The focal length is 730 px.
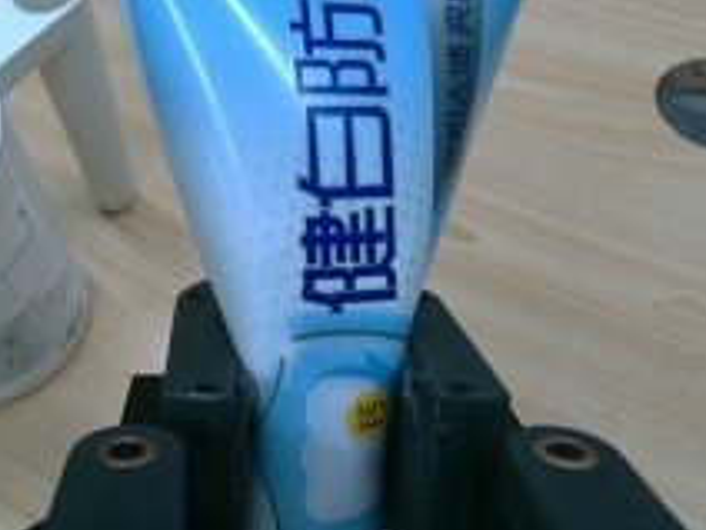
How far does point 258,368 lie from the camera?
0.082 metres

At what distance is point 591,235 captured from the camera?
276 millimetres

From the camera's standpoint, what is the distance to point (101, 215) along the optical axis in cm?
27.1

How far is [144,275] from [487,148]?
0.141m

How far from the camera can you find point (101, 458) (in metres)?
0.066

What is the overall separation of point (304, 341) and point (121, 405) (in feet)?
0.566

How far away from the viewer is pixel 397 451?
86 millimetres

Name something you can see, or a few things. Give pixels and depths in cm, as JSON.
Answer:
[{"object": "tube", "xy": [318, 175], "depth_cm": 7.7}]

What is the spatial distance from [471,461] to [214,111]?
0.045 meters

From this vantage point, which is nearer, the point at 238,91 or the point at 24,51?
the point at 238,91

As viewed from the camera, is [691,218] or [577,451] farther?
[691,218]

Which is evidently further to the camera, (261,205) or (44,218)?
(44,218)

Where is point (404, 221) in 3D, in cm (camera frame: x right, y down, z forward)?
(0.5, -0.5, 8.1)

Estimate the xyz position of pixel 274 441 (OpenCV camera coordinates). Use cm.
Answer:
(-0.9, 2.1, 8.3)

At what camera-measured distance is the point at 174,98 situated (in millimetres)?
76

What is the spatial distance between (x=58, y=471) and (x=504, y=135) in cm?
20.8

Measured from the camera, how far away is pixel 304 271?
0.079 metres

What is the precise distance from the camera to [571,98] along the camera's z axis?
309mm
